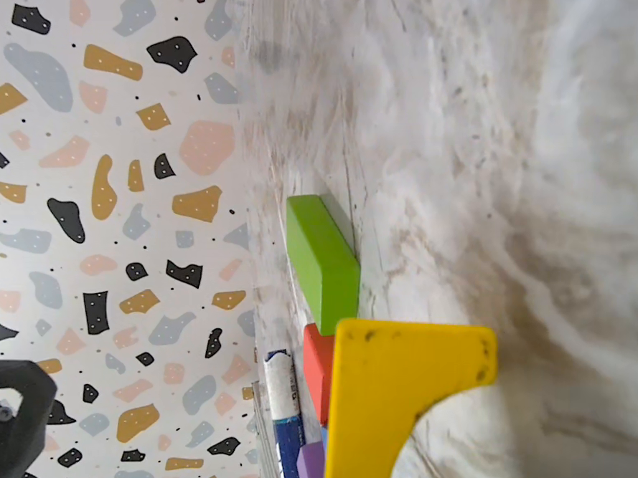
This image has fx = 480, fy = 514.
I need to know: is the yellow notched arch @ [370, 431] over 13 centimetres from the camera? True or false?

false

How long would a straight line from the yellow notched arch @ [370, 431] to the point at [295, 259] be (centimetres)?

14.2

Give the depth of the point at [222, 426] relative to the camera. (in centimetres)

71.6

Work out how far the point at [317, 306] is from the camera's viewpoint. (in centimetres)

18.9

The point at [179, 53] and the point at [250, 365]: which one is nearer to the camera?

point at [179, 53]

Estimate how far from the lens the point at [214, 171] is. (in centimetres)

58.5

